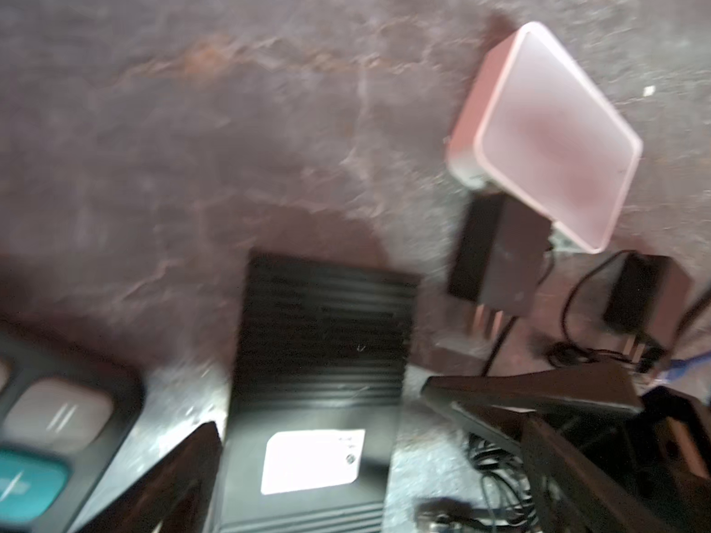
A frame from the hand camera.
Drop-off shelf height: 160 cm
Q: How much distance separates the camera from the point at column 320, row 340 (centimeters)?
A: 11.5
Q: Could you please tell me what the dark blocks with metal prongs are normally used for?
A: Supplying power to electronic devices
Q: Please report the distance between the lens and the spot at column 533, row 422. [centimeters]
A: 8.8
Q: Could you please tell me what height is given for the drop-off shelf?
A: The drop-off shelf height is given as 160 cm.
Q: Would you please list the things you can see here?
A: I can see a ridged black object with a white label, a pale box, two black power adapters, some cables, part of a keypad device and a dark gripper.
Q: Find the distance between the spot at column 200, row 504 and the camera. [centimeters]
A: 8.8
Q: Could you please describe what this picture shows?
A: A dark gripper is held over a grey, marbled surface with a ridged black object, a pale box, two black power adapters with cables, and part of a device with large keys.
